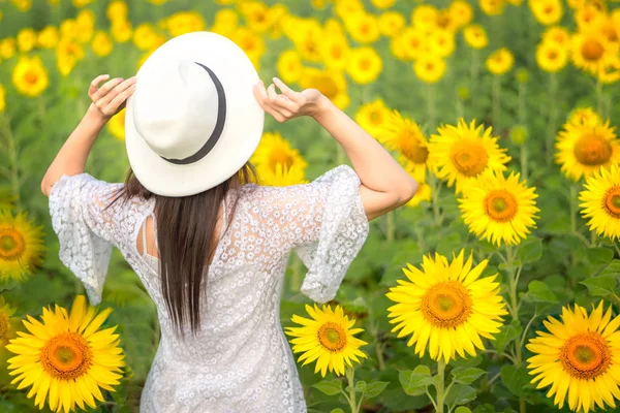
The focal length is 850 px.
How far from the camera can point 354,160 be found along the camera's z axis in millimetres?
1785

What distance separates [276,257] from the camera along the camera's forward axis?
182 centimetres

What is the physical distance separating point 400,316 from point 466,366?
1.05ft

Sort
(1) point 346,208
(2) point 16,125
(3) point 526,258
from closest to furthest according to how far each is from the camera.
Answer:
(1) point 346,208 → (3) point 526,258 → (2) point 16,125

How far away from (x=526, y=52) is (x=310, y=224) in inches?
184

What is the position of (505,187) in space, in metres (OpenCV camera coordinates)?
(0.53, -0.05, 2.31)

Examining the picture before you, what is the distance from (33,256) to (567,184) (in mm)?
1896

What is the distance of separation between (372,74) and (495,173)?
2.60 m

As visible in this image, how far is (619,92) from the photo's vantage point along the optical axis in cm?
450

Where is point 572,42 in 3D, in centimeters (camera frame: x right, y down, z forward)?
(133, -83, 429)

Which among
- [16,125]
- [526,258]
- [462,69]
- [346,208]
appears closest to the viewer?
[346,208]

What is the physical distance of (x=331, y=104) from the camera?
175 centimetres

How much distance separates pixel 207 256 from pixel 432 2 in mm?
5420

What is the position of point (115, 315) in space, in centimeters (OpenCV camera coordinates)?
(-62, 35, 271)

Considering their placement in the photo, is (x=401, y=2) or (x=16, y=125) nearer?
(x=16, y=125)

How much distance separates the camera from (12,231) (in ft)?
7.71

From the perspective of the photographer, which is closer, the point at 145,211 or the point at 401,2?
the point at 145,211

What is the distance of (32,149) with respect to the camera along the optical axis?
416cm

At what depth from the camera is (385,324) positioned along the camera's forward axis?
2555mm

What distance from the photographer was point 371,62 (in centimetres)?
505

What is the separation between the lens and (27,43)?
5.32m

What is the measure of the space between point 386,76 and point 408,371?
12.8 ft

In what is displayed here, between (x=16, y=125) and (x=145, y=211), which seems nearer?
(x=145, y=211)
